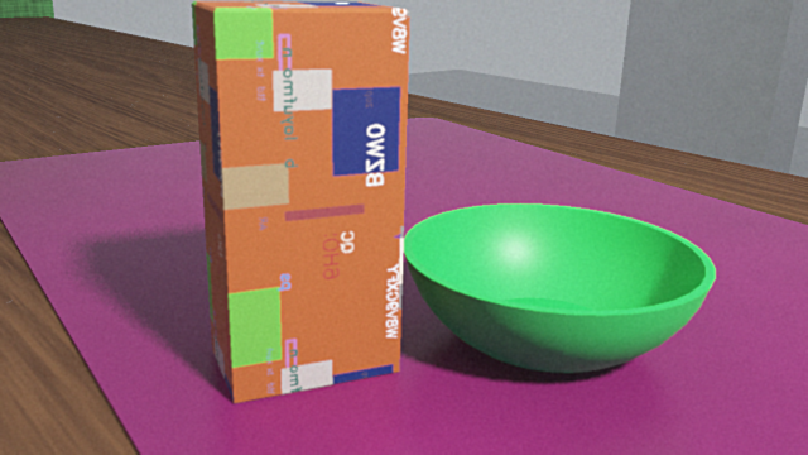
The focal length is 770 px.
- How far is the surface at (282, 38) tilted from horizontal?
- around 90 degrees
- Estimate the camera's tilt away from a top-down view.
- around 71 degrees
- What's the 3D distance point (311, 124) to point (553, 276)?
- around 5.4 in
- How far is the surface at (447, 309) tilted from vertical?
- around 25 degrees
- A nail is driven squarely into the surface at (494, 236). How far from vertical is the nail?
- around 64 degrees
